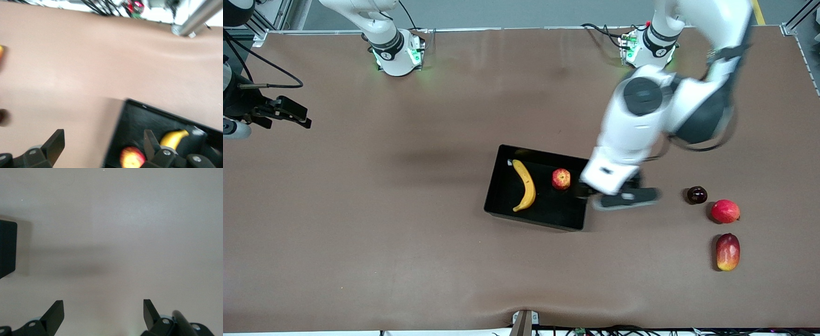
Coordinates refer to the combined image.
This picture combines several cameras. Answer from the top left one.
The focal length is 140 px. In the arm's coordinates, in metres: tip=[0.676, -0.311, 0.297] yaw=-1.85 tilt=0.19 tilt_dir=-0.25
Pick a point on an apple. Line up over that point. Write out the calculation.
Apple: at (132, 158)
Where the gripper would land: (110, 112)
Offset right in the image ≈ 0.063 m
Offset up in the image ≈ -0.125 m
Image right, in the arm's axes = (cos(yaw), sin(yaw)) = (cos(-1.85), sin(-1.85)) = (-0.276, -0.961)
Image up, in the arm's axes = (-sin(yaw), cos(yaw)) = (0.961, -0.276)
Move = offset right × image right + offset up × image up = 0.063 × (-0.276, -0.961) + (-0.125) × (0.961, -0.276) = (-0.138, -0.026) m
New position = tip + move = (0.676, -0.311) + (-0.138, -0.026) = (0.538, -0.337) m
Distance to move = √((-0.138)² + (-0.026)²) = 0.140 m
Already lined up (within 0.02 m)? 0.140 ≥ 0.02, so no
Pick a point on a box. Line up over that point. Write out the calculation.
Box: at (146, 119)
Where the gripper would land: (110, 112)
Offset right in the image ≈ 0.121 m
Offset up in the image ≈ -0.024 m
Image right, in the arm's axes = (cos(yaw), sin(yaw)) = (cos(-1.85), sin(-1.85)) = (-0.276, -0.961)
Image up, in the arm's axes = (-sin(yaw), cos(yaw)) = (0.961, -0.276)
Move = offset right × image right + offset up × image up = 0.121 × (-0.276, -0.961) + (-0.024) × (0.961, -0.276) = (-0.056, -0.110) m
New position = tip + move = (0.676, -0.311) + (-0.056, -0.110) = (0.620, -0.421) m
Distance to move = √((-0.056)² + (-0.110)²) = 0.123 m
Already lined up (within 0.02 m)? 0.123 ≥ 0.02, so no
